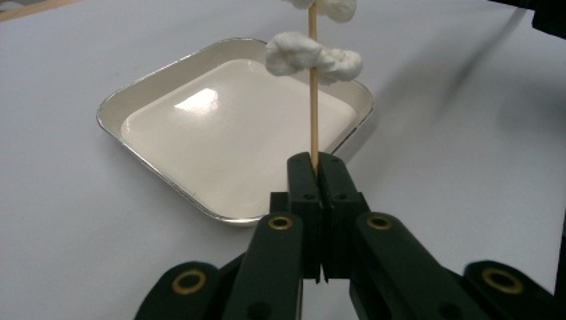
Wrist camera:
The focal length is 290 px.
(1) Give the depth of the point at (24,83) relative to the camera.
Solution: The depth is 23.6 cm.
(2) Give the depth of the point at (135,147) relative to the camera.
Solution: The depth is 19.1 cm.
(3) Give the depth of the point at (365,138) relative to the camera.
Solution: The depth is 20.8 cm.
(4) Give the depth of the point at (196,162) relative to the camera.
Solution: The depth is 18.5 cm.
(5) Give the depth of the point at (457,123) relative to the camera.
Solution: The depth is 22.3 cm.
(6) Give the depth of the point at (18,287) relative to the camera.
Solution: The depth is 13.3 cm.
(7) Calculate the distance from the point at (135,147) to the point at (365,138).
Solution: Close to 15.7 cm.
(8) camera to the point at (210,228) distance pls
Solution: Its depth is about 15.6 cm.
